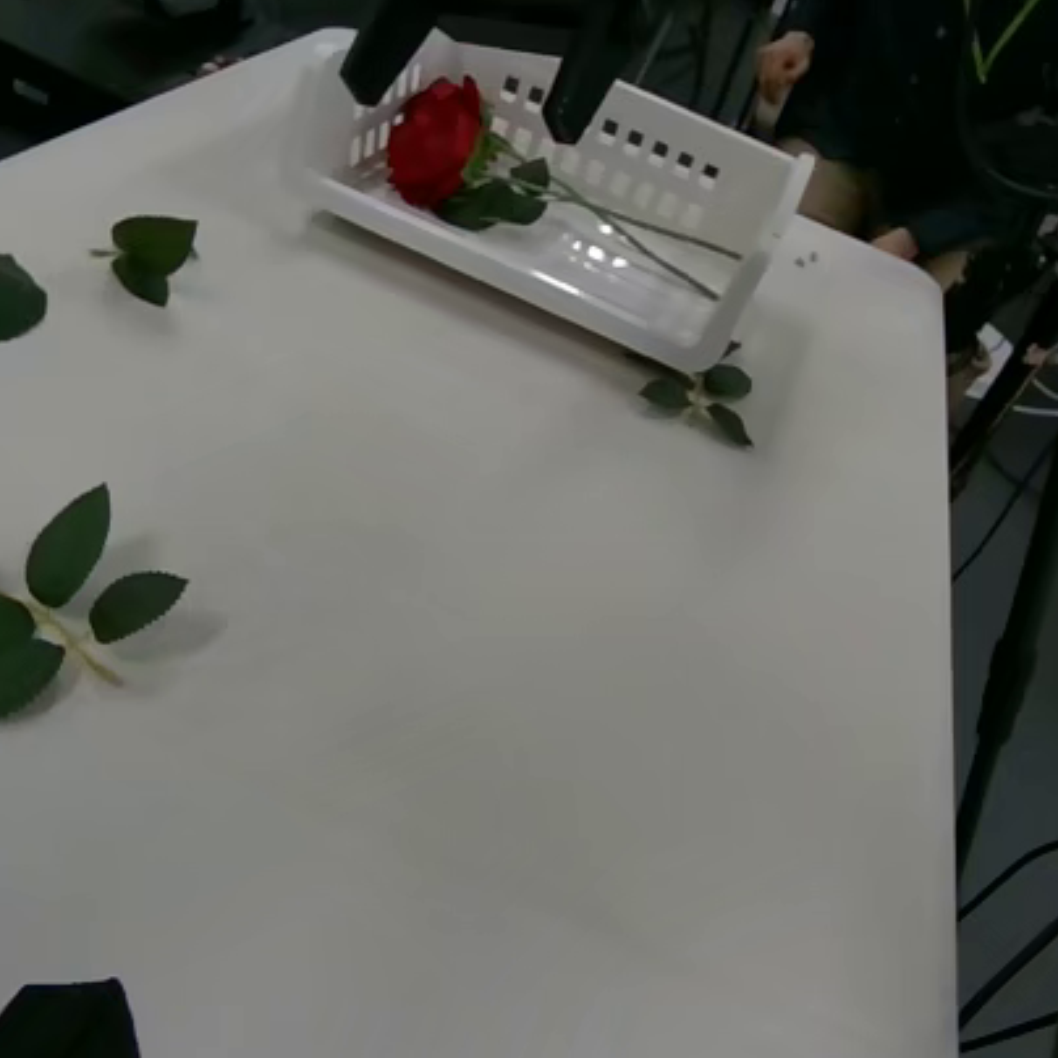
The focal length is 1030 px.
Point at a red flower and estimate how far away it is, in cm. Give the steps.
Position in the image: (428, 155)
Opposite edges: (398, 125), (469, 151)
Size in the image = √((469 - 398)² + (151 - 125)²) = 76 px
Physical size ≈ 6.1 cm
Depth = focal length × physical size / size in the image = 1030 × 6.1 / 76 = 82.7 cm
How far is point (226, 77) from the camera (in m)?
0.946
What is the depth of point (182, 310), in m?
0.662
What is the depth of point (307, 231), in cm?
78.1
